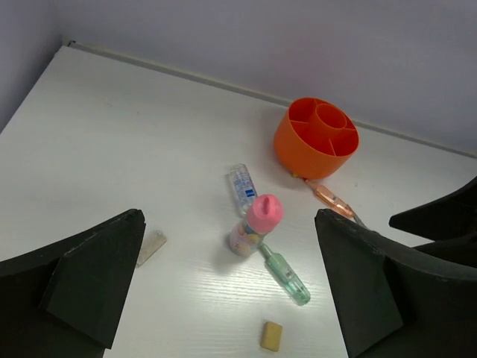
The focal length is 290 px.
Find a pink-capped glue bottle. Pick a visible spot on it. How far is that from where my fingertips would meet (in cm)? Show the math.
Where the fingertips would meet: pixel (229, 214), depth ≈ 14.9 cm
Pink-capped glue bottle: pixel (264, 215), depth ≈ 35.3 cm
Forward = object depth − fingertip depth = 35.3 − 14.9 = 20.4 cm
Right of the fingertips ≈ 3.4 cm
Down from the fingertips ≈ 2.3 cm
Total distance = √(forward² + right² + down²) = √(20.4² + 3.4² + 2.3²) = 20.8 cm
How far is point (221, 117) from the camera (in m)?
0.600
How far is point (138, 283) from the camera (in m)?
0.383
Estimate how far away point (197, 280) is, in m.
0.409
